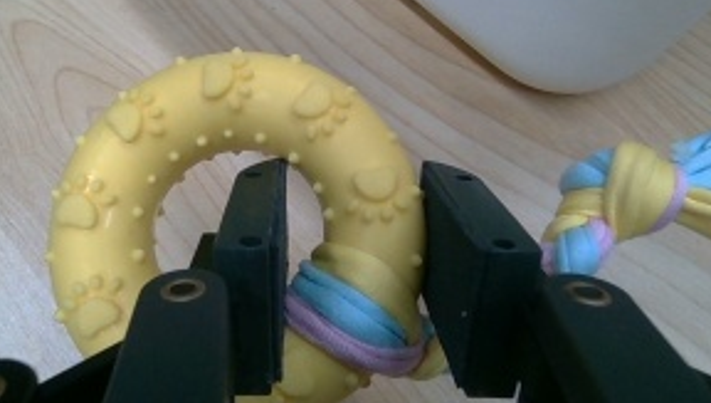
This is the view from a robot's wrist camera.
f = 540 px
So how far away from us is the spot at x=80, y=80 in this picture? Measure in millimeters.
182
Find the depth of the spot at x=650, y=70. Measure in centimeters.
19.9
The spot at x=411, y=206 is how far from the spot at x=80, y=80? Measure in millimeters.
145
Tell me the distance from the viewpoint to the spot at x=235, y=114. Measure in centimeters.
9.5
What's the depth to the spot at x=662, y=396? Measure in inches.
2.2
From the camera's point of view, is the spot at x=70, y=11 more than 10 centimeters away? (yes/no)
yes
